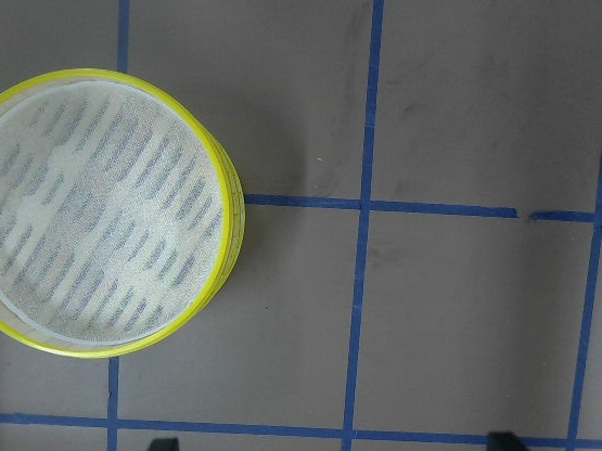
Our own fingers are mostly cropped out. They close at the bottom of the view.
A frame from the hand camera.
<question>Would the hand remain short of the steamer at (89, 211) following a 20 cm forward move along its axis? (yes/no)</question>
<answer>yes</answer>
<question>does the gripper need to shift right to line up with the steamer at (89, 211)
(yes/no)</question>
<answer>no</answer>
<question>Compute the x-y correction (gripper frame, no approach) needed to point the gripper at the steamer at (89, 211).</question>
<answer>17.7 cm to the left / 7.4 cm up</answer>
